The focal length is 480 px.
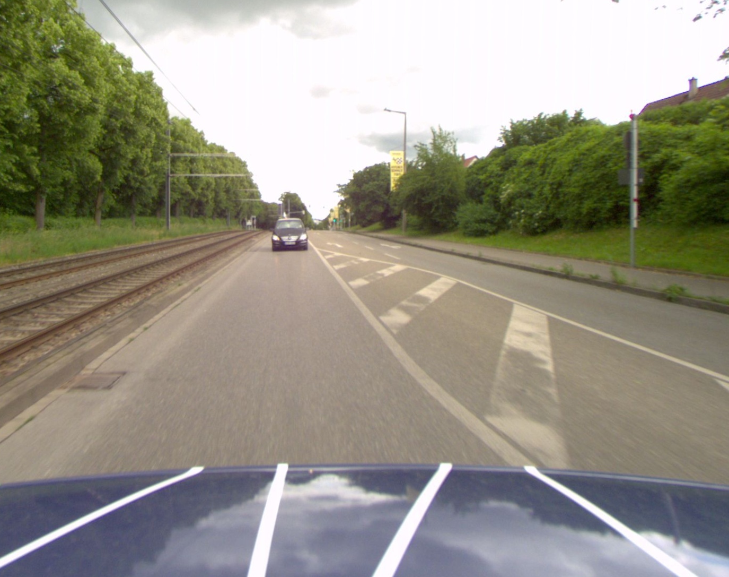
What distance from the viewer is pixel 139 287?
12.6 m

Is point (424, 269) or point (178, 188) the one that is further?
point (178, 188)

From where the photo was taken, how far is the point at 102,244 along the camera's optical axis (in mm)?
22954

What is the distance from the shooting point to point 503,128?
99.8 feet

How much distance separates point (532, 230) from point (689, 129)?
727cm

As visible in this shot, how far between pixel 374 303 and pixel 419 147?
1105 inches

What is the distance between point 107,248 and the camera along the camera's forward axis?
23353 millimetres

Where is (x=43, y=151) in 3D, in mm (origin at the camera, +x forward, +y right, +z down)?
(23152, -17557, -7354)

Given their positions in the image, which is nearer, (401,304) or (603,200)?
(401,304)

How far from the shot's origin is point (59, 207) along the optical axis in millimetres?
27459

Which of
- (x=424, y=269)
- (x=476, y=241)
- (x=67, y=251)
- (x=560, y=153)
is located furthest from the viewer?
(x=476, y=241)

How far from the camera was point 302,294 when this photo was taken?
1063cm

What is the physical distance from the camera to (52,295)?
34.6 feet

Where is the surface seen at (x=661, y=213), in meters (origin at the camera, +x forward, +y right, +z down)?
(19.43, 10.52, -2.87)

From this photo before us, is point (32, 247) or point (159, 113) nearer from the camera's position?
point (32, 247)

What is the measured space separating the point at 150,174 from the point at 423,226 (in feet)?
78.7

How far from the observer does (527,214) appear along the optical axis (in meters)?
24.0

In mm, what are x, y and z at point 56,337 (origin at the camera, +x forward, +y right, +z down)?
(6535, -4502, 736)

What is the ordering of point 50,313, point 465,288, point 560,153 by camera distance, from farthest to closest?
point 560,153
point 465,288
point 50,313

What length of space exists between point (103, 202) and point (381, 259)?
75.8 ft

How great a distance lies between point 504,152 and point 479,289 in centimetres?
2040

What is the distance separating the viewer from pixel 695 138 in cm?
1811

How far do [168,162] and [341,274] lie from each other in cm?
3110
